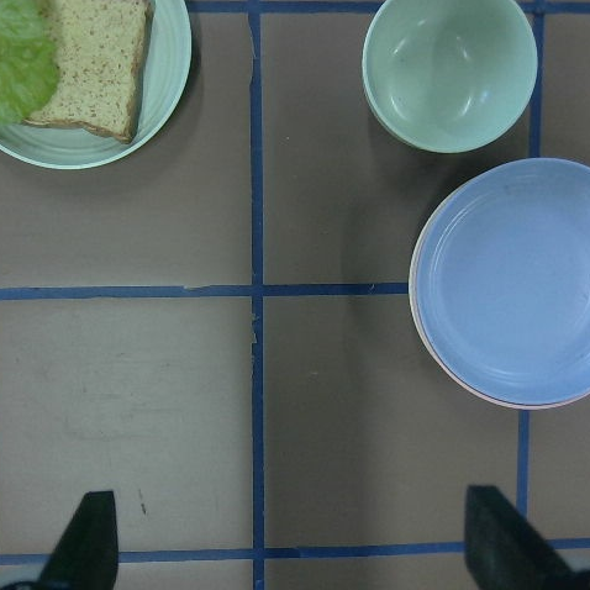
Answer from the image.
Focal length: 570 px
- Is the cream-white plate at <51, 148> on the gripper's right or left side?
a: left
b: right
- a
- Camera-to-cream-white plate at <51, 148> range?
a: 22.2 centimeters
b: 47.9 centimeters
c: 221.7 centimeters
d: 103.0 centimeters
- b
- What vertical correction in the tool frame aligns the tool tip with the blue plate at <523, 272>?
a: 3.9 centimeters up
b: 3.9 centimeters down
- a
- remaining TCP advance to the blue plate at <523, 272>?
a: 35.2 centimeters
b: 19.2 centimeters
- a
